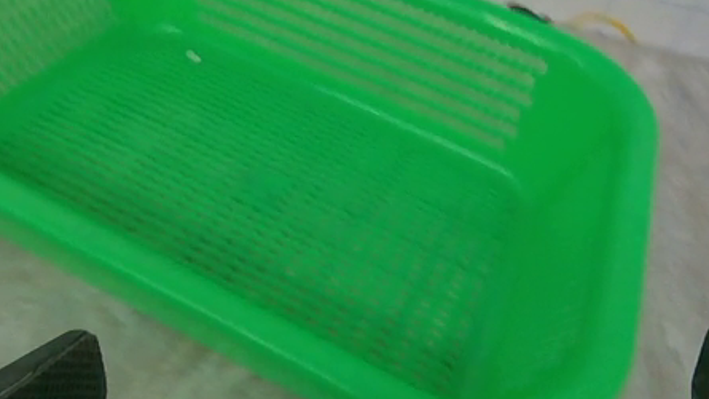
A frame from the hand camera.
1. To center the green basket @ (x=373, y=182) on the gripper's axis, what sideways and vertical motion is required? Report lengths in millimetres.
Left 13 millimetres, down 121 millimetres
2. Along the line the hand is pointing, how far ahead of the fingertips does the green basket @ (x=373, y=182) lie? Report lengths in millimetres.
264 millimetres
